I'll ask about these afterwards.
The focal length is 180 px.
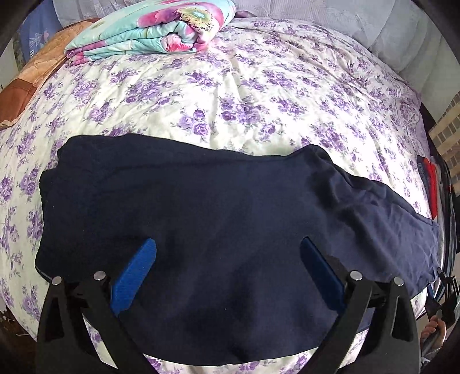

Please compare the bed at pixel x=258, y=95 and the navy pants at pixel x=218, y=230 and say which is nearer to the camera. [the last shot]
The navy pants.
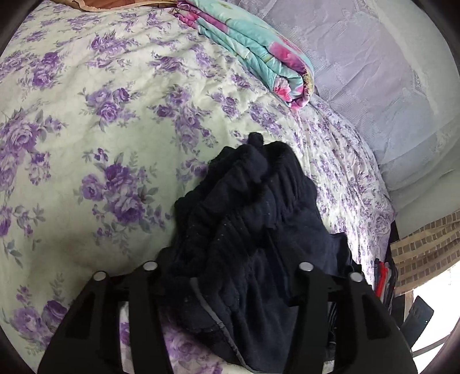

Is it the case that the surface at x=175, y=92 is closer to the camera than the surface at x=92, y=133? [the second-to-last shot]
No.
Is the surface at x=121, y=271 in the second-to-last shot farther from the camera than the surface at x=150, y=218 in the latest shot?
No.
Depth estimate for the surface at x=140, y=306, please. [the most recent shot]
Around 50 mm.
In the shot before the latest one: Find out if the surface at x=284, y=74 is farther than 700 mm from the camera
No.
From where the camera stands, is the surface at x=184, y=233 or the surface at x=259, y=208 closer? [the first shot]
The surface at x=184, y=233.
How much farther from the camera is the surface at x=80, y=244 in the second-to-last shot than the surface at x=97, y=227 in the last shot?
27 mm.
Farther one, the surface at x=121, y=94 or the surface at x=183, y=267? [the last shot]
The surface at x=121, y=94.
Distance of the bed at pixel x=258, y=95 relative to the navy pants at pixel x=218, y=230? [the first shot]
Around 237 mm.
